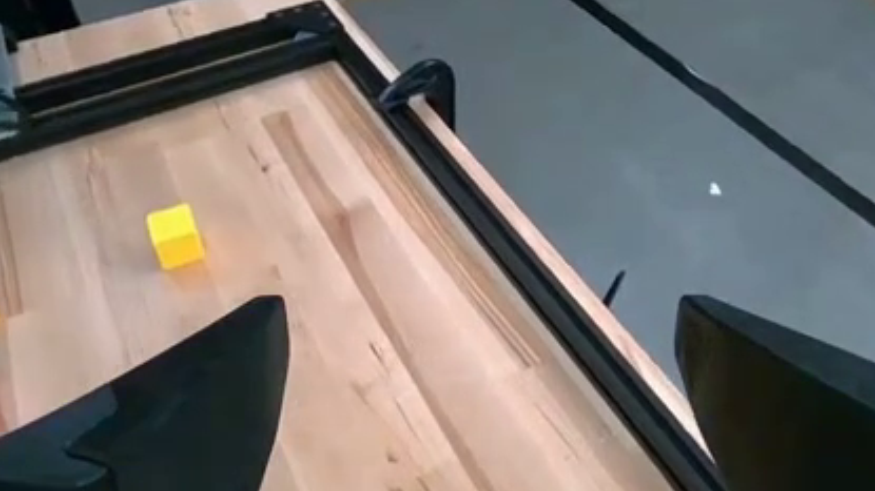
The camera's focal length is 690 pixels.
Input: What's the distance to the lone yellow block @ [173, 237] from the camera position?
Output: Approximately 47.7 cm.
Input: Operator check: the lone yellow block @ [173, 237] left or right of TCP?
Output: Left.
